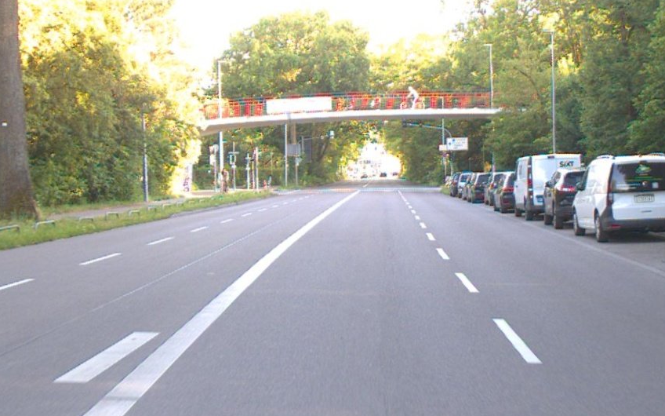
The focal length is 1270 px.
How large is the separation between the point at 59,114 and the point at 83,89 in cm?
289

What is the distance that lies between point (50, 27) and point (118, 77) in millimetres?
3084

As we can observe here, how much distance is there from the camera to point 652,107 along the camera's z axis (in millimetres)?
46736

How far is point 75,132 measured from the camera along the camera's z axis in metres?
49.0

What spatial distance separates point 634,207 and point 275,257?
358 inches

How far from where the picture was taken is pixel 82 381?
9.23 meters

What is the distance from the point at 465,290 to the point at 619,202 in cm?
1181

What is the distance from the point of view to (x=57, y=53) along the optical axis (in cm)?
4559

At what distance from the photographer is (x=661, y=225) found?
91.6 ft

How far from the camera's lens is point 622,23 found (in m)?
50.6

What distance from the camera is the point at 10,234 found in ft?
91.9

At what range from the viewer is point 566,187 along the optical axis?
33.7 meters

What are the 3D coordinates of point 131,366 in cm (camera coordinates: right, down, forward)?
(-157, 117, 993)

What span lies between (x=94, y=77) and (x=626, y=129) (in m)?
21.3

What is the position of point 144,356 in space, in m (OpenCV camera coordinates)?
(-1.54, 1.16, 10.47)

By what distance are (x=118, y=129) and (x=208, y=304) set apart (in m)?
37.4

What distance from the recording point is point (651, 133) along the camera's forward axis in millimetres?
47337

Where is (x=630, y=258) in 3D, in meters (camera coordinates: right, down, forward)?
(5.21, 0.84, 22.03)
